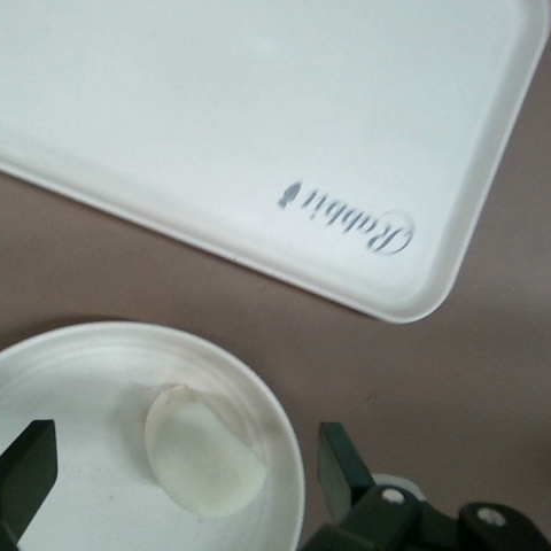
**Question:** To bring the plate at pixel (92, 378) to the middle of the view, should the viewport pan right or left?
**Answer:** left

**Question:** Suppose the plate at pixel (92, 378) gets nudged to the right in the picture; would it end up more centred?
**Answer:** yes

